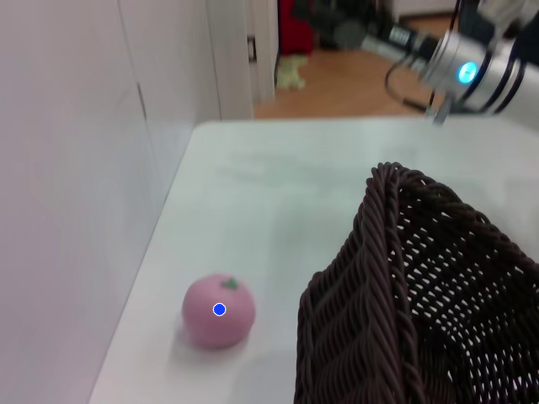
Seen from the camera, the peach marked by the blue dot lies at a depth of 43.2 cm.
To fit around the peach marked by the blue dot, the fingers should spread 6.3 cm.
